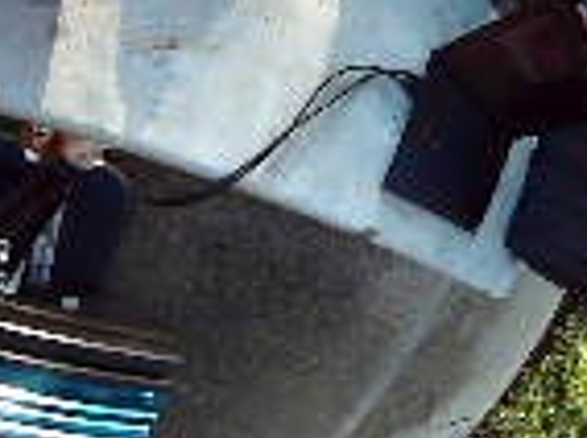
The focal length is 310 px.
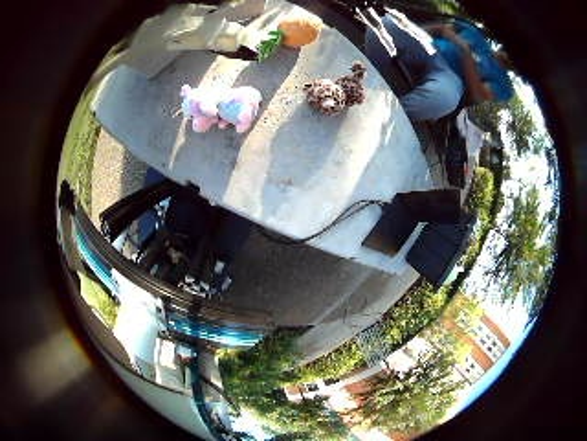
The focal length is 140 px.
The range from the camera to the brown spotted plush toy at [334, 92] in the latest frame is 22.5 cm.
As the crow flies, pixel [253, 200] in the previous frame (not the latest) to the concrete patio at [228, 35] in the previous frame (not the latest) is 66.4 cm.
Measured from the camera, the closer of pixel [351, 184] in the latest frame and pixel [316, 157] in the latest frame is pixel [316, 157] in the latest frame.
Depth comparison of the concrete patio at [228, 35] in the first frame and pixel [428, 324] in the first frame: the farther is pixel [428, 324] in the first frame.
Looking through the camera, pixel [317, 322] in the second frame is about 173.1 cm away.
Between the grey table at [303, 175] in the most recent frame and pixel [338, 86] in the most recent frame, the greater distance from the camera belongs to the grey table at [303, 175] in the most recent frame.
